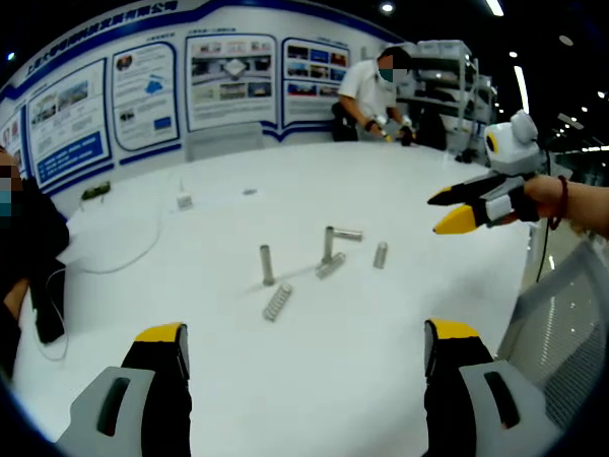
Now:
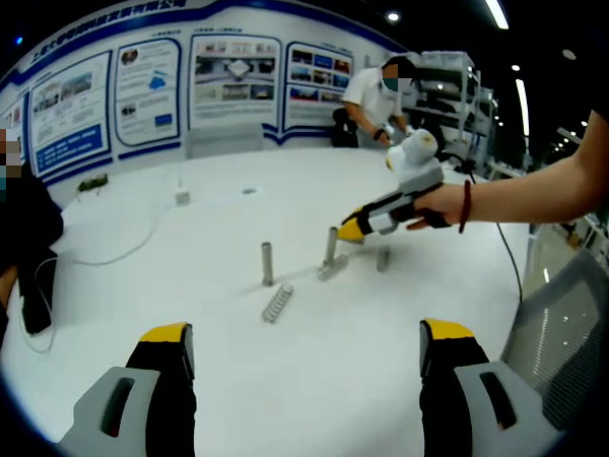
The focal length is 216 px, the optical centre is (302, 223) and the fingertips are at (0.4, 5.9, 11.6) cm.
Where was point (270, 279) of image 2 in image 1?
[270, 279]
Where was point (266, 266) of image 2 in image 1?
[265, 267]
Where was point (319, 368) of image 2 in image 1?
[317, 364]
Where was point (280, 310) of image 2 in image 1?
[280, 308]
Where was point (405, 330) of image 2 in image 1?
[402, 326]
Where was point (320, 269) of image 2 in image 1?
[318, 267]
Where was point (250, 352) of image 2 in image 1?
[252, 350]
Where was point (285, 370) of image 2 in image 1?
[285, 366]
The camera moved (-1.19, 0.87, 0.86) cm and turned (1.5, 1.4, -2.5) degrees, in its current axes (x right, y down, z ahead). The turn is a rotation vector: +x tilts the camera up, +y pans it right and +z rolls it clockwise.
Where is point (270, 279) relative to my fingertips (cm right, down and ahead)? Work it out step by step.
Match in image 1: (270, 279)
Lens distortion: small
Without the rotation = (270, 279) rotated by (-1.5, -1.4, 2.5) degrees = (262, 284)
Parallax in x = 262 - 270 = -8 px, too small to triangulate
Depth ≈ 25.9 cm
Right of the camera ≈ -4.0 cm
Down from the camera ≈ 7.0 cm
Offset = (right, down, depth) - fingertips = (-4.0, 7.0, 25.9) - (0.4, 5.9, 11.6) = (-4.4, 1.1, 14.3) cm
Between the fingers? no
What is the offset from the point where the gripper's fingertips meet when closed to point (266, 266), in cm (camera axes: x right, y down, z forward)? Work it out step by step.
Match in image 1: (265, 267)
Lens distortion: small
Without the rotation = (265, 267) rotated by (-1.5, -1.4, 2.5) degrees = (257, 271)
Parallax in x = 257 - 266 = -9 px, too small to triangulate
Depth ≈ 24.7 cm
Right of the camera ≈ -4.3 cm
Down from the camera ≈ 5.0 cm
Offset = (right, down, depth) - fingertips = (-4.3, 5.0, 24.7) - (0.4, 5.9, 11.6) = (-4.7, -0.9, 13.1) cm
Between the fingers? no
